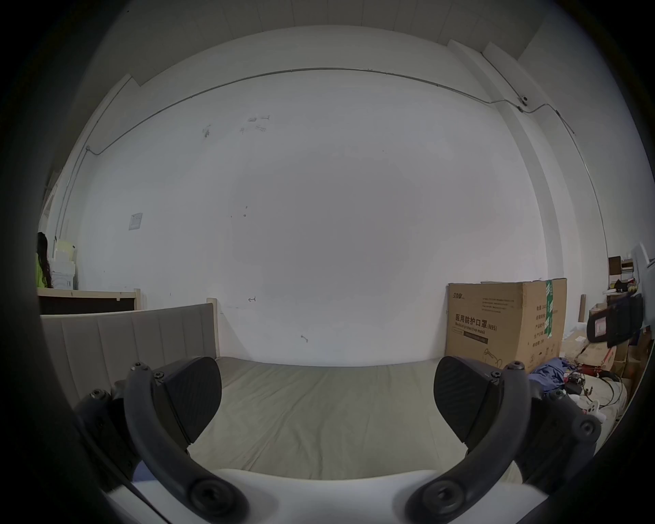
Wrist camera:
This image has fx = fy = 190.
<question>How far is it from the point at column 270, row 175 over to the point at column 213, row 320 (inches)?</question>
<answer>41 inches.</answer>
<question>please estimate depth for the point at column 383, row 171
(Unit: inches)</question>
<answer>47 inches.</answer>
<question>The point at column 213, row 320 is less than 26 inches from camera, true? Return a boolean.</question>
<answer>False</answer>
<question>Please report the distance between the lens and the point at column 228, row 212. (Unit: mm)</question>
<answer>1191 millimeters.</answer>
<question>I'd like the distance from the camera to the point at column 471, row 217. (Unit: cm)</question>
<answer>114 centimeters.</answer>
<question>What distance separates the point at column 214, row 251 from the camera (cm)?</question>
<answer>116 centimeters.</answer>
